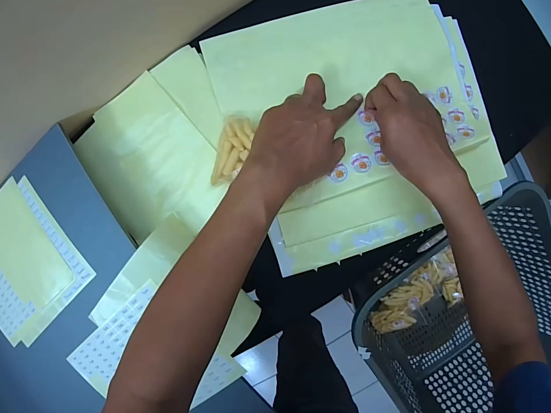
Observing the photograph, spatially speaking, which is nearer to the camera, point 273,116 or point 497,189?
point 273,116

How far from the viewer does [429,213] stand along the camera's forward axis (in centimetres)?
42.3

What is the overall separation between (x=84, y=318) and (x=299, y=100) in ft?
1.24

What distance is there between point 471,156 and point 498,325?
0.22 metres

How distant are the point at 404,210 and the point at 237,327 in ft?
0.82

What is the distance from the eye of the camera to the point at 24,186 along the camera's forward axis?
0.37 m

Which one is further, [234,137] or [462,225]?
[234,137]

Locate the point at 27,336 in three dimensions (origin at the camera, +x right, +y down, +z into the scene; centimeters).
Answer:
(-35.7, 19.4, 39.3)

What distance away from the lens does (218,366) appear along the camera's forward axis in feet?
1.29

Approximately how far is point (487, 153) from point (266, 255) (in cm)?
33.1

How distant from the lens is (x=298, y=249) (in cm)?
43.4

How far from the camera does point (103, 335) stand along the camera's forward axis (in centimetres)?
39.3

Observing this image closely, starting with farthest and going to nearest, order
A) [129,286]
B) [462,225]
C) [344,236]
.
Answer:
1. [344,236]
2. [129,286]
3. [462,225]

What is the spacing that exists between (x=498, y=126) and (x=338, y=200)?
0.856 feet

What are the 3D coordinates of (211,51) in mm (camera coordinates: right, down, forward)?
(-80, -193, 405)

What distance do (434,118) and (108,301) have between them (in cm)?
44.6

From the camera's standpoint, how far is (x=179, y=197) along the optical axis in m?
0.44

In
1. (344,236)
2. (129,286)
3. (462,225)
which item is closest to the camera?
(462,225)

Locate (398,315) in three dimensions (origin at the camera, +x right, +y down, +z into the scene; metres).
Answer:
(0.286, 0.254, 0.758)

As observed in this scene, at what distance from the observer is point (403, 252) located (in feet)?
1.90

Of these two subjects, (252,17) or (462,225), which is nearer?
(462,225)

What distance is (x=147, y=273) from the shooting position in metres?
0.38

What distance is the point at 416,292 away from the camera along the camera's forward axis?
757 mm
